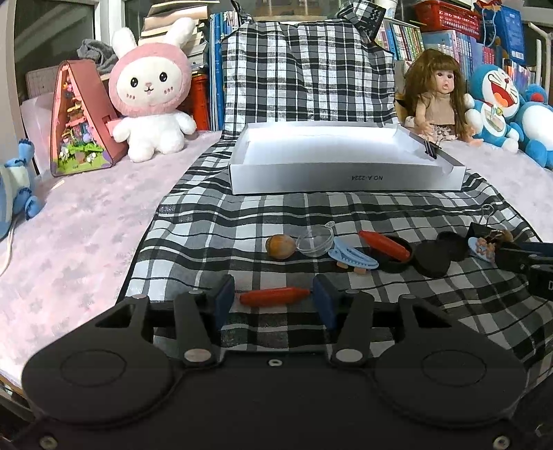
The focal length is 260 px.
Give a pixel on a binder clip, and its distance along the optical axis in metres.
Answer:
(430,149), 0.341 metres

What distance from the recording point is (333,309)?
0.094m

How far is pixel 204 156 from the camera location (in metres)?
0.394

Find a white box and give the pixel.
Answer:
(346, 178)

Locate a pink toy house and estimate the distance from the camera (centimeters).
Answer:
(80, 118), 39.0 centimeters

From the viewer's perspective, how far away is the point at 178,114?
0.474 m

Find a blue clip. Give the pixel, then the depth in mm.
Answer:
(353,258), 177 mm

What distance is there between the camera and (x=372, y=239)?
7.01 inches

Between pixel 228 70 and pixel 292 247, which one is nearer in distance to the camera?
pixel 292 247

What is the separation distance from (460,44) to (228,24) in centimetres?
65.0

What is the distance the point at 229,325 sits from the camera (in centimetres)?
14.4

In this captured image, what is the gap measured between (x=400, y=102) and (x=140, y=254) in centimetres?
64.7

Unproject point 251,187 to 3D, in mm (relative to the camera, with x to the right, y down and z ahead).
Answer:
(-25, -33, 277)

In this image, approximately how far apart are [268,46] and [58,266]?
1.777 feet

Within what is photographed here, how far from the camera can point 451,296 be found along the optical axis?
0.477 ft

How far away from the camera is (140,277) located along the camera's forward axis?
175 millimetres

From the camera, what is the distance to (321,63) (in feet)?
1.607

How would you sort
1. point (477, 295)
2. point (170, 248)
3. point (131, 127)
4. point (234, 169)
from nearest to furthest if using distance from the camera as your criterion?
point (477, 295)
point (170, 248)
point (234, 169)
point (131, 127)

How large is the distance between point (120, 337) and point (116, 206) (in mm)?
280

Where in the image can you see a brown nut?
[281, 246]

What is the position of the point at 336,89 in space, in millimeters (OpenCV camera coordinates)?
(135, -281, 505)

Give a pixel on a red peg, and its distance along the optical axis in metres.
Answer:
(275,297), 0.156 metres

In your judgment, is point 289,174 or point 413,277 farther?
point 289,174
